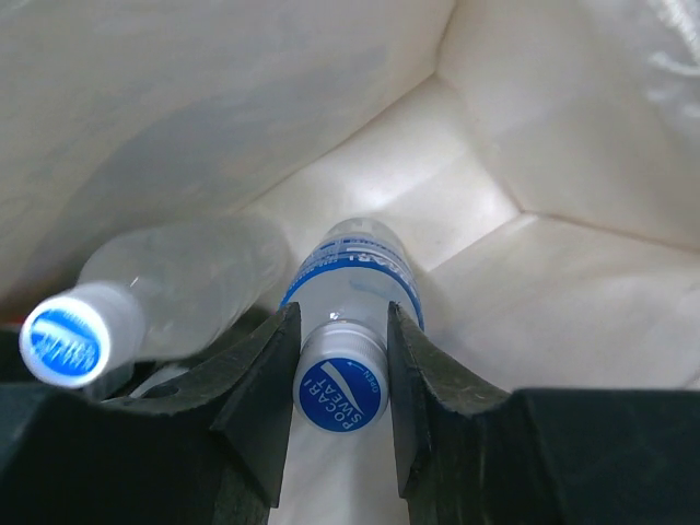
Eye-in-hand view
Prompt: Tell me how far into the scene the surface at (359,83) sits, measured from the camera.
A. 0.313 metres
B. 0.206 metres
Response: B.

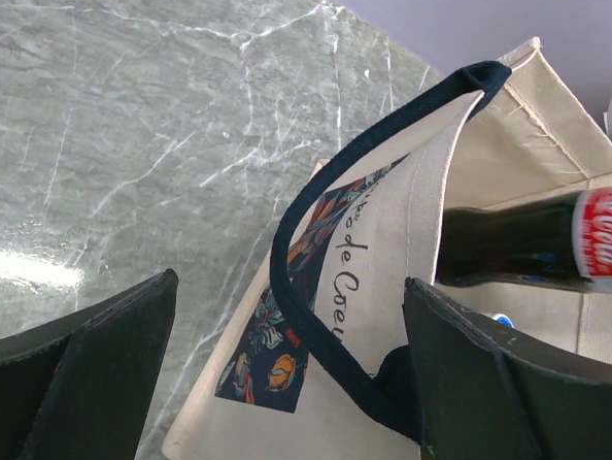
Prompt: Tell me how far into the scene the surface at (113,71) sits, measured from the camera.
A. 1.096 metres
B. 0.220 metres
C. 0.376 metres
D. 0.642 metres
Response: C.

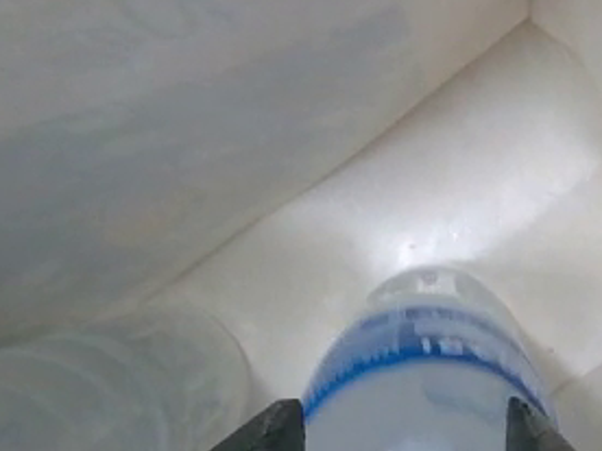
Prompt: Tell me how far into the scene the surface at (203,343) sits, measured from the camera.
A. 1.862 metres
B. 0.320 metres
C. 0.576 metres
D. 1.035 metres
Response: B.

